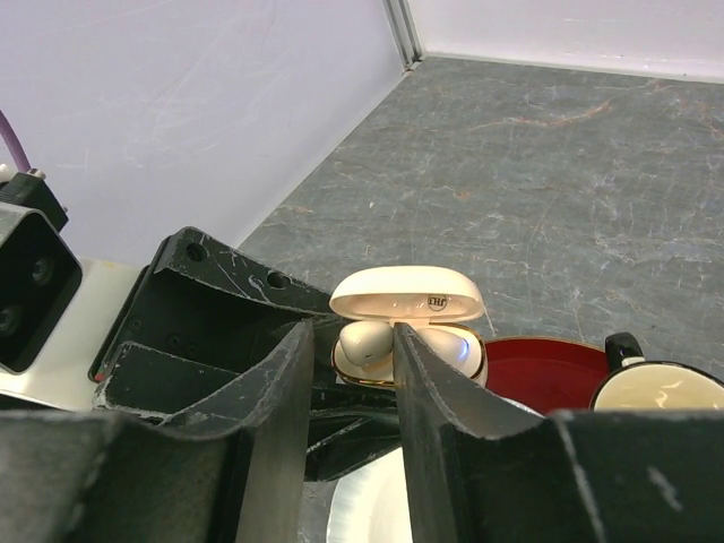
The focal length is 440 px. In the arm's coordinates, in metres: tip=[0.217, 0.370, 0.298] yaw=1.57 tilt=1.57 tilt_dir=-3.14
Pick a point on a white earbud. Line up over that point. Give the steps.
White earbud: at (365, 339)
Going straight down, the gripper lands at: (357, 337)
Offset right in the image: about 0.003 m
Offset up in the image: about -0.001 m
Image right, in the arm's axes = (cos(yaw), sin(yaw)) = (cos(1.57), sin(1.57)) = (0.001, 1.000)
Image up, in the arm's axes = (-sin(yaw), cos(yaw)) = (-1.000, 0.001)
Move = offset right * image right + offset up * image up = 0.003 * (0.001, 1.000) + (-0.001) * (-1.000, 0.001) = (0.001, 0.003) m
Target = tip + move = (0.217, 0.370) + (0.001, 0.003) = (0.218, 0.373) m
Length of the move = sqrt(0.001^2 + 0.003^2) = 0.003 m
Lined up before the move (within 0.02 m)? 0.003 < 0.02, so yes
